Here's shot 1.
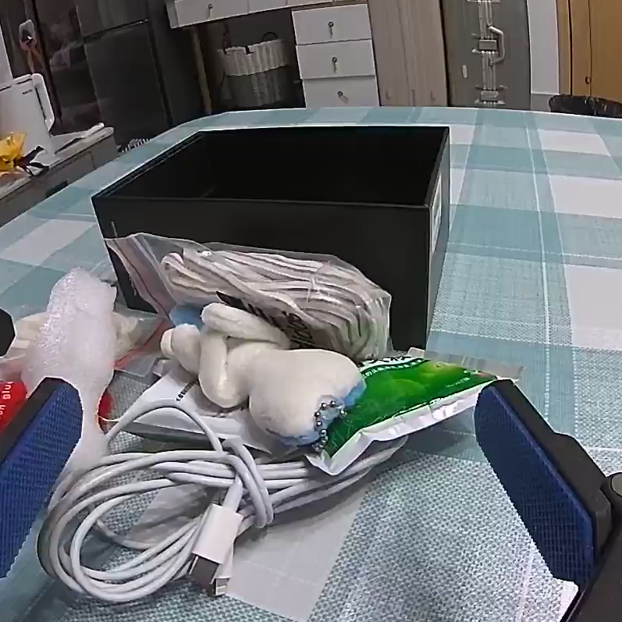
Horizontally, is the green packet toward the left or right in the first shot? Right.
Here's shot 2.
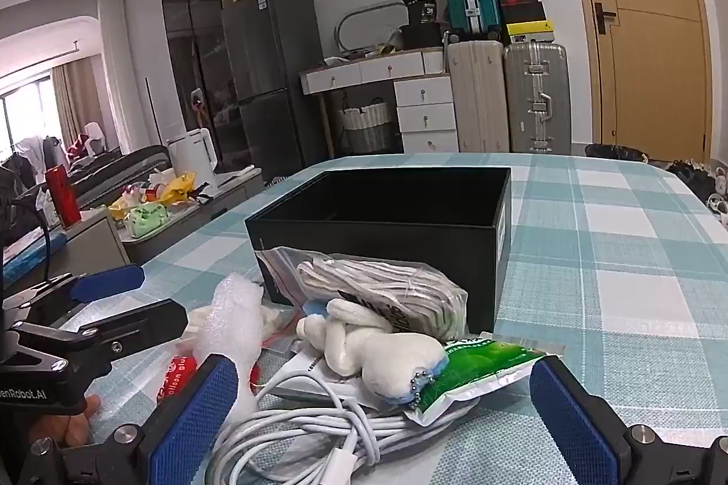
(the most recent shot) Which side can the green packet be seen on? Right.
